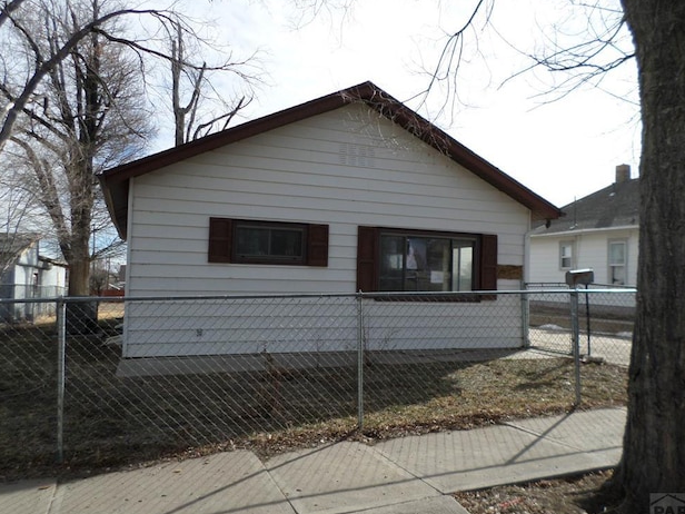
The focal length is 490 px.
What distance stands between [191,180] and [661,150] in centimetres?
666

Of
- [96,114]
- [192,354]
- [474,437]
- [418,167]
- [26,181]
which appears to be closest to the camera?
[474,437]

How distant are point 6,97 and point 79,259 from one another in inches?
196

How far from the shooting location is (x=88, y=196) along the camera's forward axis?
45.7 ft

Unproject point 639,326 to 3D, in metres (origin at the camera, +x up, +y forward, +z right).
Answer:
(-0.45, 3.20, 1.92)

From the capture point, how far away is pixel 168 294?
790 cm

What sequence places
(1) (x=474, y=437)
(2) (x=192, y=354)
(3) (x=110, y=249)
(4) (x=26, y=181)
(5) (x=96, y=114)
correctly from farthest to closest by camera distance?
(3) (x=110, y=249), (5) (x=96, y=114), (4) (x=26, y=181), (2) (x=192, y=354), (1) (x=474, y=437)

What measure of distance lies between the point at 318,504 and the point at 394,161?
7.00 m

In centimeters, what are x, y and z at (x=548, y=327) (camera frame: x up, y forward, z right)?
(-189, 1331, 554)

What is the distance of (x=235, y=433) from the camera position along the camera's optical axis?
4.60 meters

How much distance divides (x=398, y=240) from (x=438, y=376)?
9.69 feet

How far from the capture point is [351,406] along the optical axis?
5470 millimetres

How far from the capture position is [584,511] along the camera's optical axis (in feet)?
10.4

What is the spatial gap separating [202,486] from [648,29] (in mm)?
4299

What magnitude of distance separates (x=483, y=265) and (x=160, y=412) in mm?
6623

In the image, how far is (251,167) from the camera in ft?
27.4

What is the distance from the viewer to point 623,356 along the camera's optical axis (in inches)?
361

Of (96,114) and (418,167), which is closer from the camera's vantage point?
(418,167)

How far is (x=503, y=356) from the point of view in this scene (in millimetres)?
8871

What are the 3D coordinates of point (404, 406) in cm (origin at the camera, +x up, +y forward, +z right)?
(-167, 554, 69)

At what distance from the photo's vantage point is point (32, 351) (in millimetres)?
9416

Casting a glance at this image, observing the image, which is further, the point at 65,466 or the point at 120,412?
the point at 120,412

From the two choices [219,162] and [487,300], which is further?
[487,300]
